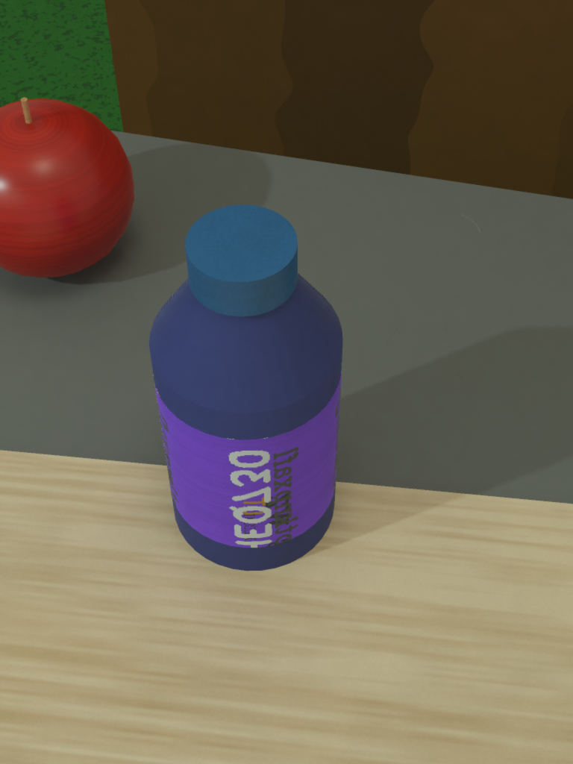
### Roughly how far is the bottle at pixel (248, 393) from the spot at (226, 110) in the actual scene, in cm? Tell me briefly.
About 50cm.

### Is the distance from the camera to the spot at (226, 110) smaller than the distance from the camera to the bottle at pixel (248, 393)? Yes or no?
No

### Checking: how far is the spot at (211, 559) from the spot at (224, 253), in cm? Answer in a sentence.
The distance is about 12cm.

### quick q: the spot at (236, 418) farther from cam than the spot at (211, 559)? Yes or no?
No

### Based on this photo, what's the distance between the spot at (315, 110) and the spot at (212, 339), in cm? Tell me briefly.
Around 48cm, point to point.

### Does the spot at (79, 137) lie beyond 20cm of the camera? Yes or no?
Yes

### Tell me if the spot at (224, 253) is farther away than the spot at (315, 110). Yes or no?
No

